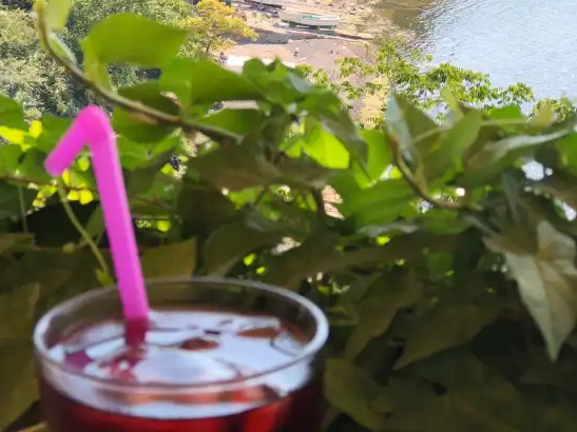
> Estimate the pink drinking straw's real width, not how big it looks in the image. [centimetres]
0.7cm.
